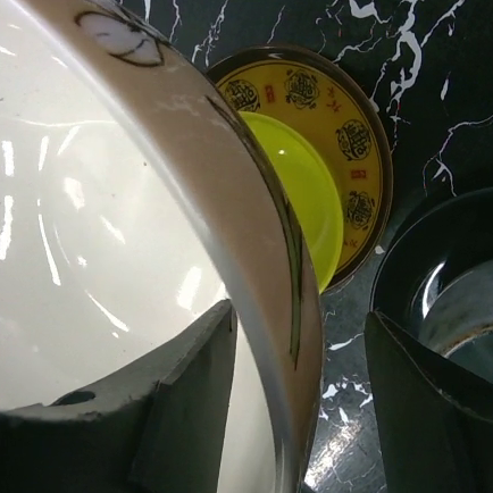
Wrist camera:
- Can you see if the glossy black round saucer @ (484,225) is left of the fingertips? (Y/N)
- N
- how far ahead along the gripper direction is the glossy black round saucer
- 79 mm.
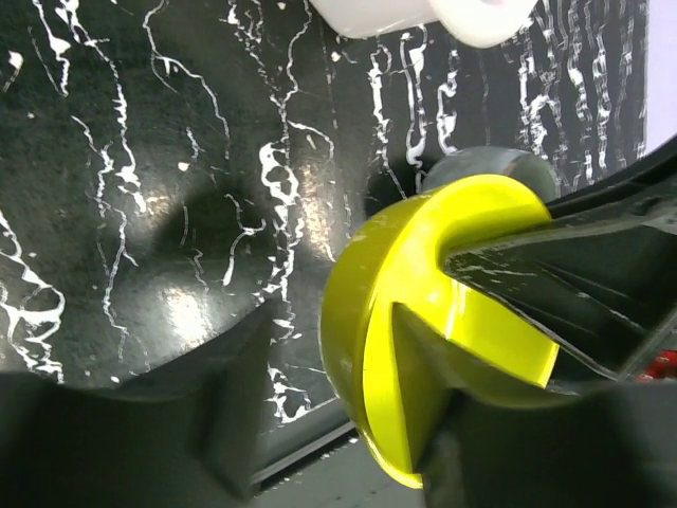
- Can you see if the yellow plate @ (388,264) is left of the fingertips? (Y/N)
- N
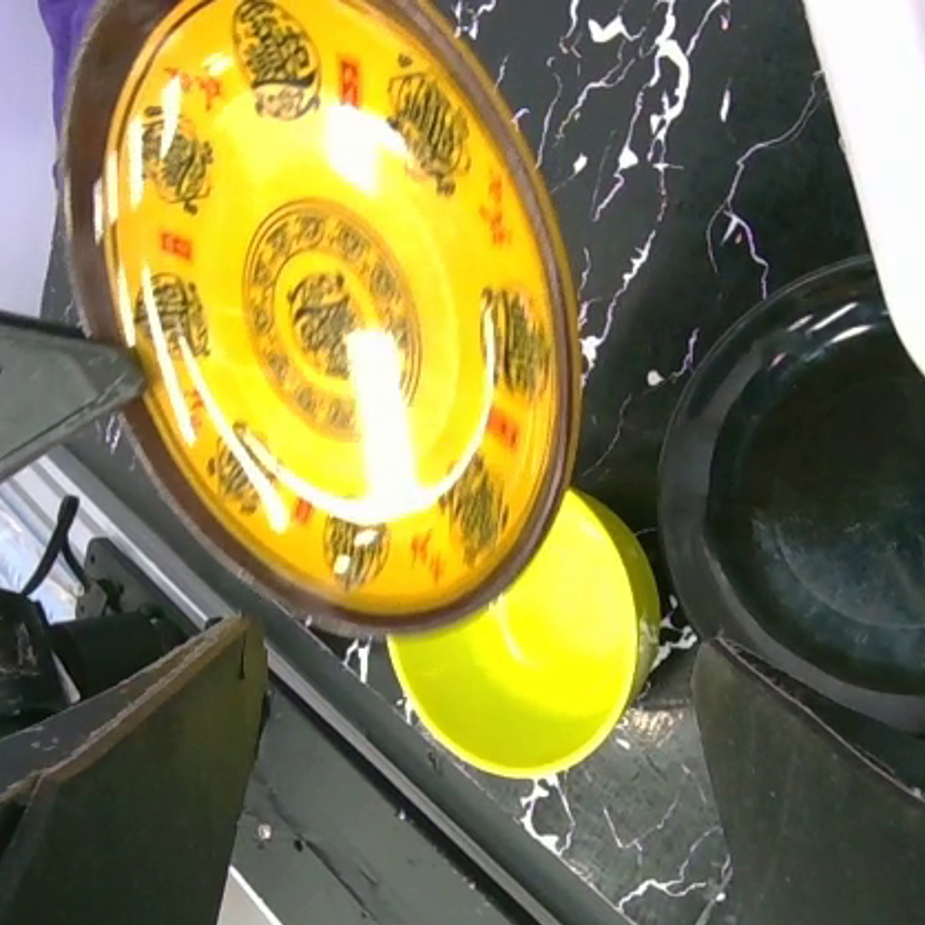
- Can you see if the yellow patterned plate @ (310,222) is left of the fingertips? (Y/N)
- Y
